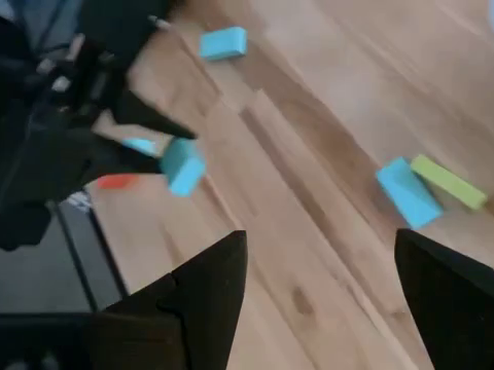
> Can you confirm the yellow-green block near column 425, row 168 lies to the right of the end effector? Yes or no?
Yes
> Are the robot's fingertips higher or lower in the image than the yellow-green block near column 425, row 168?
Lower
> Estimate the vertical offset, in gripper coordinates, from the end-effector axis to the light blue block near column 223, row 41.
7.9 cm up
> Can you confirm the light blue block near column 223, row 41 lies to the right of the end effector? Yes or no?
No
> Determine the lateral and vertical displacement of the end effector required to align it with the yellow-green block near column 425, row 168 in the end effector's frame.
9.6 cm right, then 2.6 cm down
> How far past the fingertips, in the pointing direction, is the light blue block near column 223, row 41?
35.8 cm
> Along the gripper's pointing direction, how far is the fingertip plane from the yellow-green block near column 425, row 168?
16.4 cm
